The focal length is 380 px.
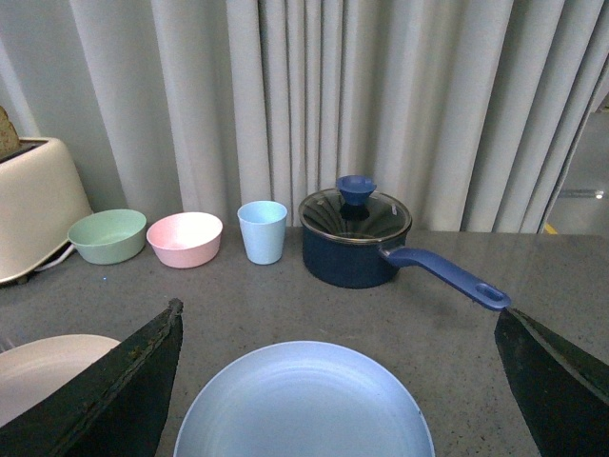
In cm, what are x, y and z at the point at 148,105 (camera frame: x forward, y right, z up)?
(63.8, -26.4, 21.7)

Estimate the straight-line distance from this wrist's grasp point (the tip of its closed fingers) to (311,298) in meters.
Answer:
0.446

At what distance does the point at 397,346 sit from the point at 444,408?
0.092 meters

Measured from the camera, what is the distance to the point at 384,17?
1.836 ft

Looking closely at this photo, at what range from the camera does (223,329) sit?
1.585ft

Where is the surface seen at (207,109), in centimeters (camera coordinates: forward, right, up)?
(61.8, -15.9, 20.3)

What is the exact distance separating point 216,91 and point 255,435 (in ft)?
1.659

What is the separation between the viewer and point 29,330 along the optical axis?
479 millimetres

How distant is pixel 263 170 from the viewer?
0.661m

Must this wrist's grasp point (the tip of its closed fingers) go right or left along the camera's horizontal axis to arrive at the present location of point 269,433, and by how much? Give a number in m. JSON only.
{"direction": "left", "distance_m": 0.041}

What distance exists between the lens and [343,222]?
1.853 ft

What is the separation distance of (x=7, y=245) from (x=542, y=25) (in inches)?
31.58

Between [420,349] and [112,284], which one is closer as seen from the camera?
[420,349]

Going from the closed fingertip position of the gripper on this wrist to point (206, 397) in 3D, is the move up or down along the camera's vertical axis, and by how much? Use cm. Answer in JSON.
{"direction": "down", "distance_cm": 13.5}

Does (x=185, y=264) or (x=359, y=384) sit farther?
(x=185, y=264)

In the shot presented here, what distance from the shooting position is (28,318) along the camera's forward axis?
19.61 inches

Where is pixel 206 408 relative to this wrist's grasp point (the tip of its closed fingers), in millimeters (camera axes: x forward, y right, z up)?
(256, -100, -144)

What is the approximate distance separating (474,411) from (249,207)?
417 millimetres

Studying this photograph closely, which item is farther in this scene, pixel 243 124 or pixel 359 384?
pixel 243 124

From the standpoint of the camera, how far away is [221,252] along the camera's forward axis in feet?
2.117

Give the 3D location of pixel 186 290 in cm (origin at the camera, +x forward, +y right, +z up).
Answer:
(55.3, -17.4, -8.4)

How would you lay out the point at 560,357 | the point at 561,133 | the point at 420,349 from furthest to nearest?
the point at 561,133 > the point at 420,349 > the point at 560,357

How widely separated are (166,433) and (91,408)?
355 millimetres

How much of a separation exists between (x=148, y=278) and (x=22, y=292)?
176mm

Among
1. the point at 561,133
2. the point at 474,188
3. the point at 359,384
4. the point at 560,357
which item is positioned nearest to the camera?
the point at 560,357

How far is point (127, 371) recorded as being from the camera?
0.236 ft

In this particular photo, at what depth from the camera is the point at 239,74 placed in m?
0.572
